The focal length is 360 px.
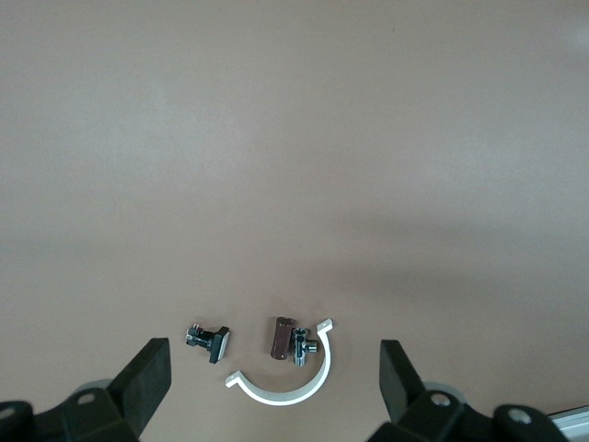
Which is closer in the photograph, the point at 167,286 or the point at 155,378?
the point at 155,378

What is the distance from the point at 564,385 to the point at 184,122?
0.768 m

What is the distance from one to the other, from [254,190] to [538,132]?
1.483 ft

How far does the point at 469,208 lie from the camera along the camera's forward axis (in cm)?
56.5

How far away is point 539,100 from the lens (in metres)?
0.544

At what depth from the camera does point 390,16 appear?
52.3cm

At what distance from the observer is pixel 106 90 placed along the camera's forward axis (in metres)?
0.527

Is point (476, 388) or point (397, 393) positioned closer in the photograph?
point (397, 393)

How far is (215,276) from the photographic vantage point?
1.872 ft

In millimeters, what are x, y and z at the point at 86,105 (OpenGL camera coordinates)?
(-315, 179, -529)

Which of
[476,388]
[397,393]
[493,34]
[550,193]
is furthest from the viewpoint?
[476,388]

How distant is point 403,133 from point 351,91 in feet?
0.335

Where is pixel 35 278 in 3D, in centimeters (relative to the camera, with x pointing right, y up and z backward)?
(-41.8, -8.5, -56.3)

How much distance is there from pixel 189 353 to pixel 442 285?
430mm

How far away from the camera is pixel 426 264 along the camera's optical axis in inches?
22.65

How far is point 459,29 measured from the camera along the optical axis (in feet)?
1.731

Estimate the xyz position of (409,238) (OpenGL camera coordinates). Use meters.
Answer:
(0.180, -0.022, -0.569)

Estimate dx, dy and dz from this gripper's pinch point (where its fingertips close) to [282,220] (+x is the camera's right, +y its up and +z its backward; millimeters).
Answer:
(-14, 69, -396)

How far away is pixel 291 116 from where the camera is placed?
0.539 m

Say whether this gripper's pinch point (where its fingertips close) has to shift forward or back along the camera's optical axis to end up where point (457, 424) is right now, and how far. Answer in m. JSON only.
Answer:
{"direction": "back", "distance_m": 0.068}

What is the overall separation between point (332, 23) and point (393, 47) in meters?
0.097

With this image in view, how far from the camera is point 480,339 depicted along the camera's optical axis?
0.595 m

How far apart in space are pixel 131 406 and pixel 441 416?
3.84 inches

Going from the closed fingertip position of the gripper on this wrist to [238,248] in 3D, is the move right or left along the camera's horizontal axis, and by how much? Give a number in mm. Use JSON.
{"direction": "left", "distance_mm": 82}

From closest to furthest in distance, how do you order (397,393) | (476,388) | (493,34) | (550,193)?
(397,393)
(493,34)
(550,193)
(476,388)

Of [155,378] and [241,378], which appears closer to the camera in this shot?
[155,378]

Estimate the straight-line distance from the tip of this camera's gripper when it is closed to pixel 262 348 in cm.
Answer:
44.9
